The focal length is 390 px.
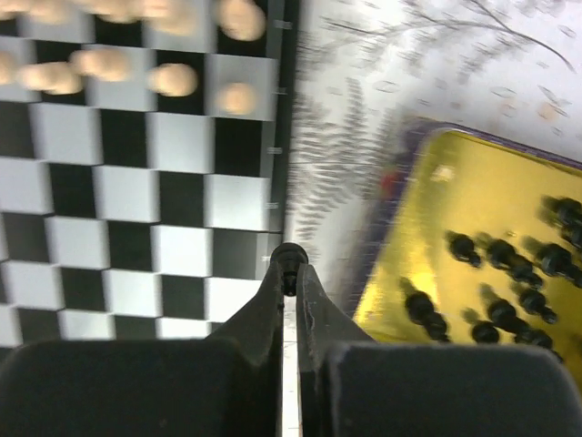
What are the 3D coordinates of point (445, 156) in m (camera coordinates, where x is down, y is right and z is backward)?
(-0.036, 0.090, -0.229)

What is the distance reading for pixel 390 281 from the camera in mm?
256

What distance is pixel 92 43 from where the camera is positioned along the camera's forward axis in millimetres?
203

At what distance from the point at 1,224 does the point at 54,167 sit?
5.2 cm

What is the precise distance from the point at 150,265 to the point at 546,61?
0.26 metres

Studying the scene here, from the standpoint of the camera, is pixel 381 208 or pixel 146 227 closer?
pixel 381 208

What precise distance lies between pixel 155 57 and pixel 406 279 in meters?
0.20

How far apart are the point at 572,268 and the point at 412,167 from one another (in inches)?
4.98

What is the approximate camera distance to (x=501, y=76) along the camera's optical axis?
0.718 feet

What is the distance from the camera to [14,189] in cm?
22.8

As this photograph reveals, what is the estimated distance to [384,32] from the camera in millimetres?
214

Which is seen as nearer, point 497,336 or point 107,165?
point 107,165

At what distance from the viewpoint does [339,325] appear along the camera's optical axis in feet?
0.28

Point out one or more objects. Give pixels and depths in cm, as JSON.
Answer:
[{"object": "gold tin", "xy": [453, 191], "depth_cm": 23.6}]

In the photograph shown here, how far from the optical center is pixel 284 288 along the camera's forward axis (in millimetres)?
112

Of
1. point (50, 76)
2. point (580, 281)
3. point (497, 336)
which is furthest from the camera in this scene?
point (497, 336)

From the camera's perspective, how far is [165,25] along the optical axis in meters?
0.19

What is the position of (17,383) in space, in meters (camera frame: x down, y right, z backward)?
(0.013, -0.022, -0.031)
